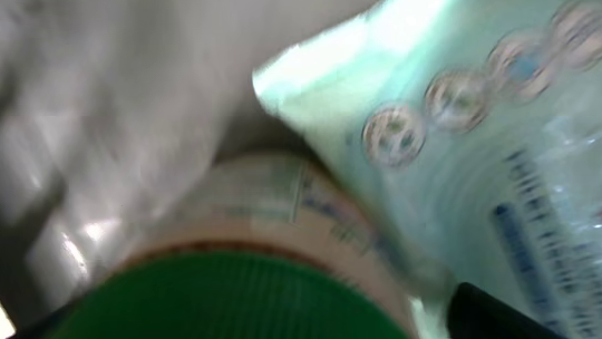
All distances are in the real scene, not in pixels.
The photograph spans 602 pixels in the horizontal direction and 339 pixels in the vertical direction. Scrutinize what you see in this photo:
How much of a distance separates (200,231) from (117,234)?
0.074 metres

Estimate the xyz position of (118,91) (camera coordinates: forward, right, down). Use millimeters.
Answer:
(106, -55, -23)

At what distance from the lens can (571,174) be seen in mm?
85

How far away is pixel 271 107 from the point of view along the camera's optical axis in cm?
8.9

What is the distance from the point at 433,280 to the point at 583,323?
0.127ft

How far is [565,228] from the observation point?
87 mm

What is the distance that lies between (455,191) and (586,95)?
0.035m

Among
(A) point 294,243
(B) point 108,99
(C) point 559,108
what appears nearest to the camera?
(A) point 294,243

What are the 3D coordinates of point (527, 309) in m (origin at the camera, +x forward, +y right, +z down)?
(0.093, 0.057, 0.035)

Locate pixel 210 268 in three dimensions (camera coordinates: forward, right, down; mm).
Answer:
(55, -14, 15)

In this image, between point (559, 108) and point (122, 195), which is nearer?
point (559, 108)

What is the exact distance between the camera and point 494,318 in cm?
7.6

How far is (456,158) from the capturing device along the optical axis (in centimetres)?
8.5

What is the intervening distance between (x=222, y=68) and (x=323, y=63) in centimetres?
3.3

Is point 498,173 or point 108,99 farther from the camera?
point 108,99

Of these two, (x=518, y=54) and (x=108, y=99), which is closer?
(x=518, y=54)

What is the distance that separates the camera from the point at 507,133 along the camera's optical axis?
0.274ft

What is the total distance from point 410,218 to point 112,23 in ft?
0.316

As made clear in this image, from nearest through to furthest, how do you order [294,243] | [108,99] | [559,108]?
[294,243], [559,108], [108,99]

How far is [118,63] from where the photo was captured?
103 millimetres

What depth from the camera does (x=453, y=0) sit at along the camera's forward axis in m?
0.083

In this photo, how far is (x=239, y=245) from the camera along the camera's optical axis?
59mm

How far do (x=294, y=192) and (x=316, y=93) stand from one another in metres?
0.024
